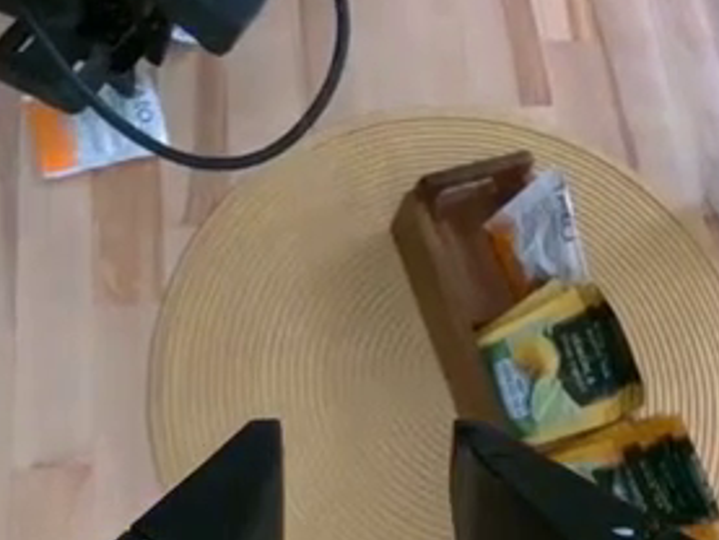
Q: Say the depth of the surface at 465,343. A rough figure will do.
A: That's 470 millimeters.
Q: Is the surface at 598,196 more in the foreground than the surface at 406,453? Answer yes or no.
A: No
Q: What is the distance between the camera and the surface at 317,408? A rough figure will do.
A: Approximately 484 millimeters.
Q: Say the depth of the surface at 707,463. A rough figure will do.
A: The camera is 508 millimeters from the surface at 707,463.
Q: Work out how far the surface at 138,349 is from the camera's viewpoint. A rough figure will do.
A: Close to 481 millimeters.
Q: Checking: how far is the surface at 481,190 from my camera right now? A rough figure will do.
A: 493 millimeters from the camera.
Q: How far is the surface at 707,463 located from the surface at 317,408? A rough figure will do.
A: Approximately 234 millimeters.
